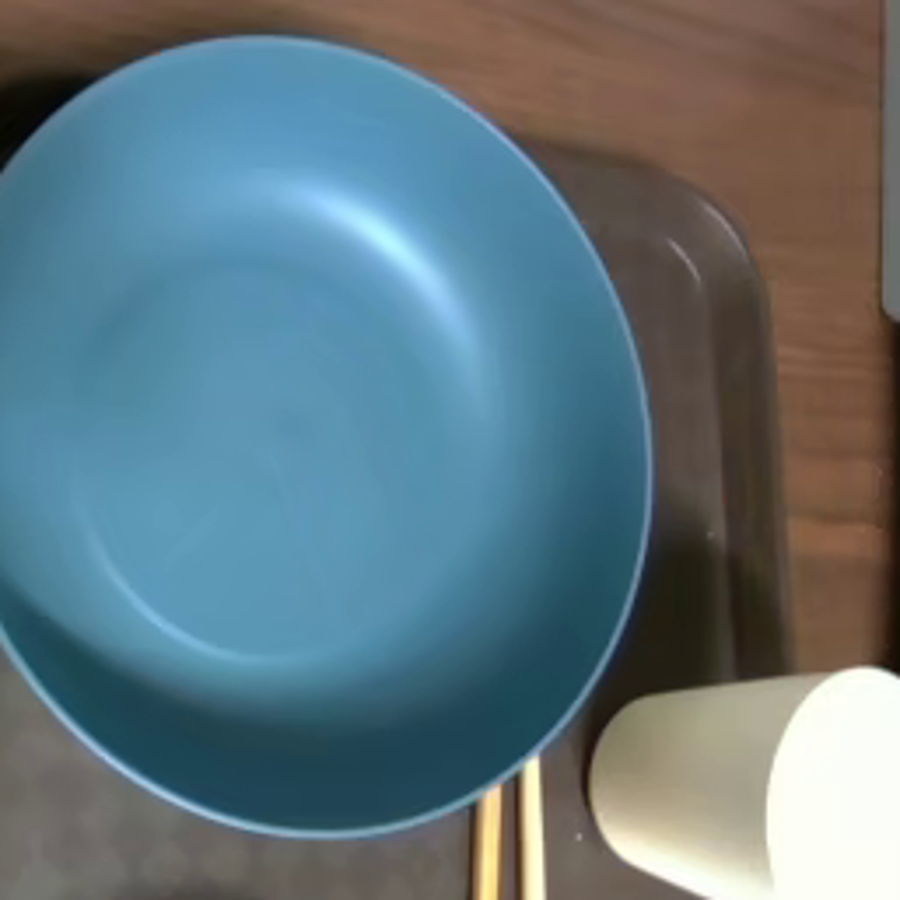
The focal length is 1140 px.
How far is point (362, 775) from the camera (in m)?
0.301
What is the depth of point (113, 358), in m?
0.310
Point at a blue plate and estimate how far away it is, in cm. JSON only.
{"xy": [309, 558], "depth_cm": 33.3}
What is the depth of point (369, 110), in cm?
31.1
